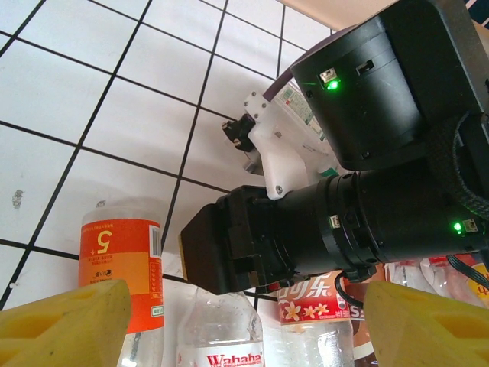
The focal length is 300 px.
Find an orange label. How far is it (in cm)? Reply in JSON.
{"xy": [119, 248], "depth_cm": 20.5}
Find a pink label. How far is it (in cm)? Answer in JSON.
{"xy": [311, 301], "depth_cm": 24.9}
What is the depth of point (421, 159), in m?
0.132
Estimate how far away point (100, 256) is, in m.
0.203
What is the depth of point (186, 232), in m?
0.216
